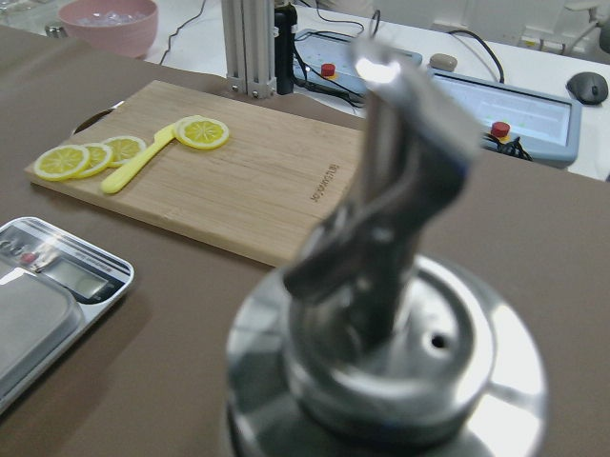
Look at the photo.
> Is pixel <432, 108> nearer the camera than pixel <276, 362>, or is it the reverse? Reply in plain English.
Weighing pixel <432, 108> against pixel <276, 362> for camera distance, the nearer is pixel <432, 108>.
